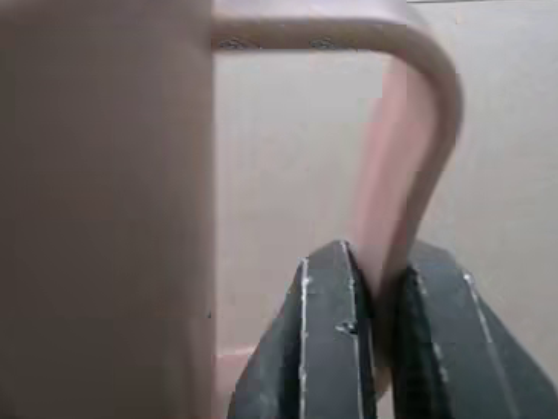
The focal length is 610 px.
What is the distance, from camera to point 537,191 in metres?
0.18

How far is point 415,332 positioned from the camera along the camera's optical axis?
0.233 ft

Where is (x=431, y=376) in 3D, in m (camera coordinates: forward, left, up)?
(0.065, -0.017, -0.018)

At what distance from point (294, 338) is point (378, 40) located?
35 mm

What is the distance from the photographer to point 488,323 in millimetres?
70

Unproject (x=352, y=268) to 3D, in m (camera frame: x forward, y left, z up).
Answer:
(0.082, -0.010, -0.008)

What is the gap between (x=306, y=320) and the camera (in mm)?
72

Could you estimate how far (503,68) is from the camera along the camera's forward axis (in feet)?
0.81

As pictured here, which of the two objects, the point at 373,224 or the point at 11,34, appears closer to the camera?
the point at 11,34

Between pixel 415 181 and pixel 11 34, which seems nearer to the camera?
pixel 11 34

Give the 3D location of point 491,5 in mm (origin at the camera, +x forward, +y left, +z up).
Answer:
(310, -112, 108)

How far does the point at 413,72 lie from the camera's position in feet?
0.22

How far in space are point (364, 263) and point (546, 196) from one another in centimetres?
11.9

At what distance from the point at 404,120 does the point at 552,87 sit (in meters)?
0.19

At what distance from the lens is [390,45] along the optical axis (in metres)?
0.06

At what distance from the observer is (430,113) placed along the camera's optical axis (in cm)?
6.8

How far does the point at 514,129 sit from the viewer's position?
0.686ft

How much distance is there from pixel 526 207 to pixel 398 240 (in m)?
0.11
